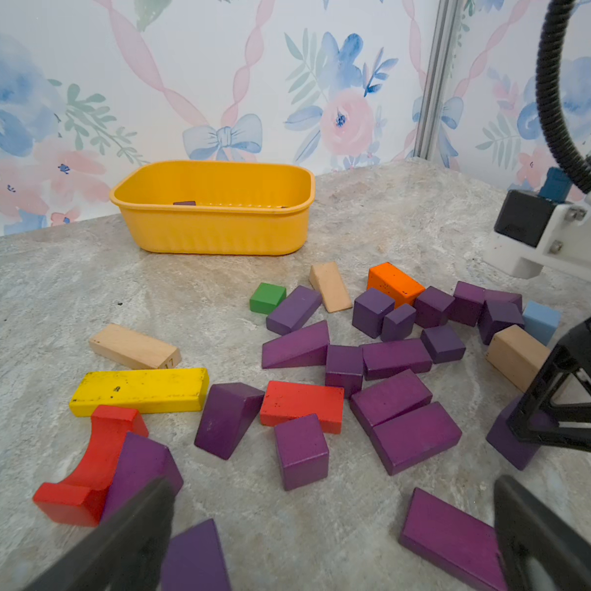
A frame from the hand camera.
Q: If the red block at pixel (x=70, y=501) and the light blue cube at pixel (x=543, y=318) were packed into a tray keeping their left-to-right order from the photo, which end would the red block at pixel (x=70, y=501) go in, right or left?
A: Left.
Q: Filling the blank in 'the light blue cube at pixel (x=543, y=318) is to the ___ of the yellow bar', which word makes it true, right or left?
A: Right.
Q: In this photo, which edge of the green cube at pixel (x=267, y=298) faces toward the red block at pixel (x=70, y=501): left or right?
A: Left.
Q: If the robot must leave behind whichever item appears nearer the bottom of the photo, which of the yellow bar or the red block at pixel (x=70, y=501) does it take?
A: The yellow bar.
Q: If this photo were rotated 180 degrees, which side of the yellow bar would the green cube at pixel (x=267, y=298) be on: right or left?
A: Left.
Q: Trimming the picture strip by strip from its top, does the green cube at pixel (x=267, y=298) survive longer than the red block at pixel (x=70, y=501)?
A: No.
